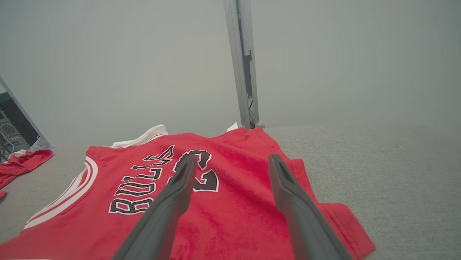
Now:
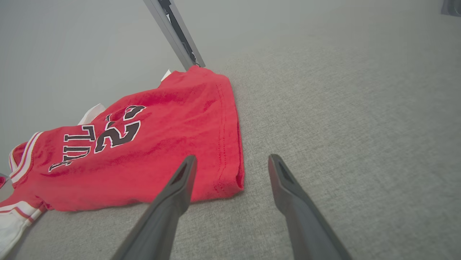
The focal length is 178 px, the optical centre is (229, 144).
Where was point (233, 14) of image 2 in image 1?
[301, 86]
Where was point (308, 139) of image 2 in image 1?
out of view
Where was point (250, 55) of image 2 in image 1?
[317, 144]
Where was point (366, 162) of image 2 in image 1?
out of view
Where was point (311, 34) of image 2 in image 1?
[382, 151]
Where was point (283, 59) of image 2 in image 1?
[354, 169]
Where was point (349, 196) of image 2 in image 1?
out of view
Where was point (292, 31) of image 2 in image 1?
[362, 136]
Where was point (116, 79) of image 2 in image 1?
[178, 101]
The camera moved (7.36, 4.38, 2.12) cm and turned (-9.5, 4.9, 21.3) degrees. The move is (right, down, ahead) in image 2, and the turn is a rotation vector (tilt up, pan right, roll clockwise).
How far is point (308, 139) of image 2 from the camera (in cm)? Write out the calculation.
Match in image 1: out of view, so can't triangulate
Depth ≈ 13.7 cm
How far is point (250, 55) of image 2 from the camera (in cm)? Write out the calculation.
Match in image 1: (317, 144)
Lens distortion: small
With the camera's turn undone = (317, 144) rotated by (9.5, -4.9, -21.3) degrees = (290, 86)
Parallax in x = 290 - 250 = 40 px
Pixels from centre = 290 - 229 = 61 px
Depth = (focal length × move right - pixels from centre × move ahead) / parallax = (178 × 7.36 - 61 × 2.12) / 40 = (1310.08 - 129.32) / 40 = 1180.76 / 40 = 29.5 cm
